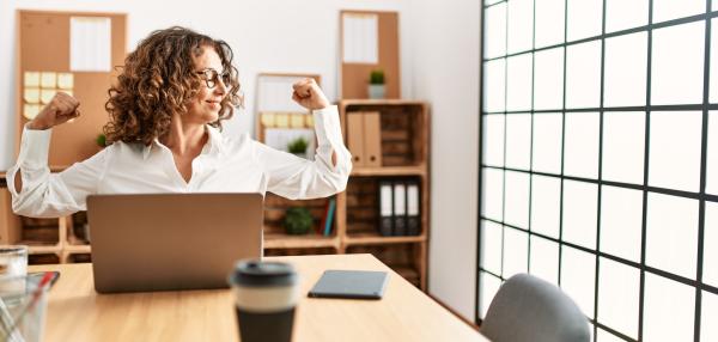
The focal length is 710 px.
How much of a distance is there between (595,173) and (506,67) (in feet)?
3.29

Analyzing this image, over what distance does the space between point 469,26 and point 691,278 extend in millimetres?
2091

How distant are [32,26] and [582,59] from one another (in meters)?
3.15

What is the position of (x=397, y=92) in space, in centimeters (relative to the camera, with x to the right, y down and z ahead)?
(26, -52, 467)

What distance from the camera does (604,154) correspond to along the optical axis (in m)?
2.77

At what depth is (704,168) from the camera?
87.7 inches

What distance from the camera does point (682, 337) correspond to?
93.9 inches

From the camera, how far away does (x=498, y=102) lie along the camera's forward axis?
12.3ft

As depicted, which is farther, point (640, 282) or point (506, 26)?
point (506, 26)

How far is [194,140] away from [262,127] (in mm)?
2273

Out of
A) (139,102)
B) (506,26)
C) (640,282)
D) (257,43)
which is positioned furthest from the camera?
(257,43)

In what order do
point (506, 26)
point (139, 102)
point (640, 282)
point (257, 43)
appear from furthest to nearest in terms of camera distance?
point (257, 43)
point (506, 26)
point (640, 282)
point (139, 102)

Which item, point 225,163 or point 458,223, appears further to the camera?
point 458,223

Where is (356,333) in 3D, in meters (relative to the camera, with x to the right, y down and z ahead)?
(-0.01, 0.31, 1.35)

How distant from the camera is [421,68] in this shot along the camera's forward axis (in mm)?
4629

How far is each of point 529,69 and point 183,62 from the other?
1.85m

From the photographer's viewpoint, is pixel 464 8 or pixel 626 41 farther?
pixel 464 8

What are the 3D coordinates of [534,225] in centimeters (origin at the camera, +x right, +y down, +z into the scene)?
(83, 26, 336)

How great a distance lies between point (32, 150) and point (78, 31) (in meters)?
2.50

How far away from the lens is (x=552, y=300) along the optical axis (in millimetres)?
1495

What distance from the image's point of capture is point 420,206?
4.57 metres

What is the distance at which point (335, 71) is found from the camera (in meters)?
4.64

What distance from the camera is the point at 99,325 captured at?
139cm
